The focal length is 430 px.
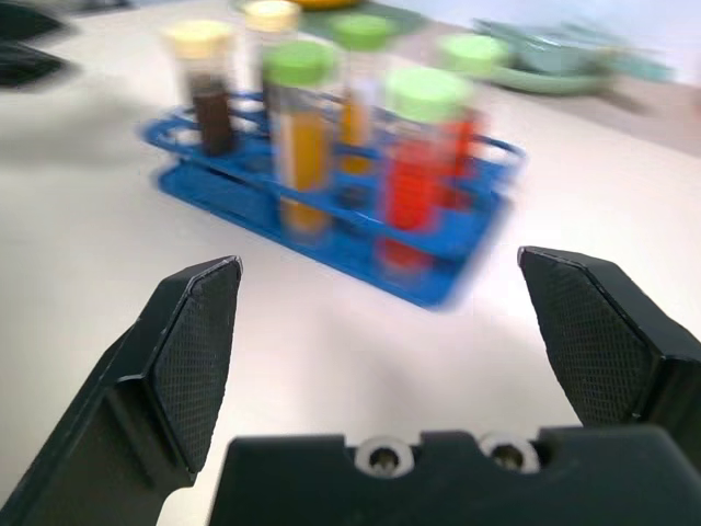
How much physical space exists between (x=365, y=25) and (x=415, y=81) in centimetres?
8.0

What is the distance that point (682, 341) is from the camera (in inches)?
2.43

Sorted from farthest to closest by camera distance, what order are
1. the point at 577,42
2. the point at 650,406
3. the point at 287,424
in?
the point at 577,42 → the point at 287,424 → the point at 650,406

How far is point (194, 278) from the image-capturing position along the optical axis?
8.1cm

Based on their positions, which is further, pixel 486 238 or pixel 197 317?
pixel 486 238

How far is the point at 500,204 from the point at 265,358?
19.8 cm

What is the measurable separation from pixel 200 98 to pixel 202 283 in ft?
0.750

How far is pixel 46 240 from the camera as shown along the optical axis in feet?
0.897

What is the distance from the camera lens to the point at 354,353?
216mm

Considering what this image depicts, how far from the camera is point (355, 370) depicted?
0.208 meters

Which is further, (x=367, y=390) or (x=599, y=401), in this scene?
(x=367, y=390)

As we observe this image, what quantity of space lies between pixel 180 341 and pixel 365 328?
0.536ft

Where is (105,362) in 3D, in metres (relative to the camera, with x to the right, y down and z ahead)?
(-0.035, 0.015, 0.063)

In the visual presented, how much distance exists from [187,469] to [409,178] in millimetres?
163

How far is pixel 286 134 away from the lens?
229mm

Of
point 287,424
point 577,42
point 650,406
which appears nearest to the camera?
point 650,406

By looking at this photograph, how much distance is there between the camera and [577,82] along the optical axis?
46.6cm

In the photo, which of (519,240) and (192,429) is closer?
(192,429)

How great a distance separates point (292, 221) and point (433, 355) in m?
0.114

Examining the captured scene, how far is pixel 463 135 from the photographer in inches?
9.87

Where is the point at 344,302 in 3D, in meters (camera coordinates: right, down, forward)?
(-0.001, 0.022, 0.240)

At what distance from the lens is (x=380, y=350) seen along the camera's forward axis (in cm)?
21.7

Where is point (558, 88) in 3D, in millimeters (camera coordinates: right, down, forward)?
(229, -189, 465)
